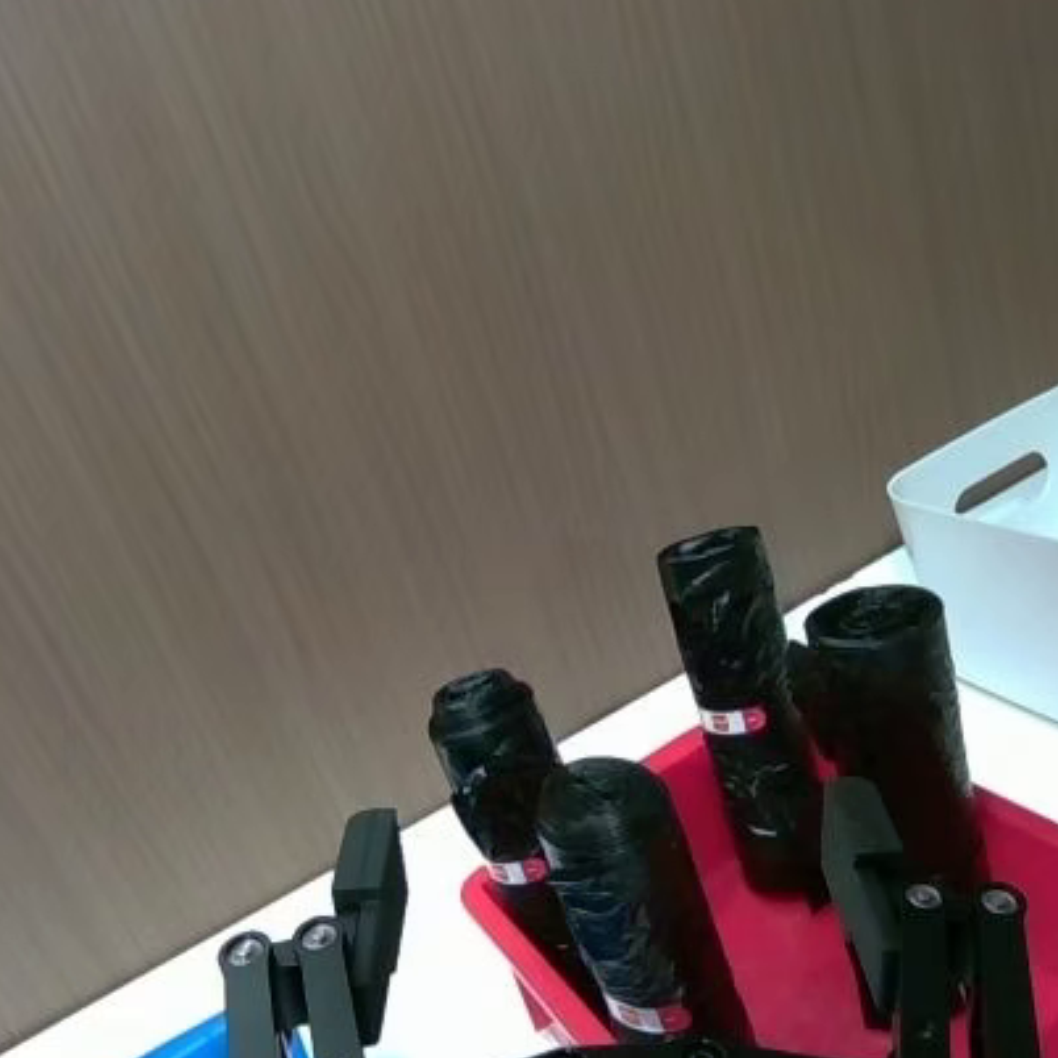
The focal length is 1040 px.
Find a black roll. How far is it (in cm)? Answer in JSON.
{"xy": [622, 869], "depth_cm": 28.9}
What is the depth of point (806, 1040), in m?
0.39
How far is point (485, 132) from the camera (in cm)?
55.1
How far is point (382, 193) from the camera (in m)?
0.53
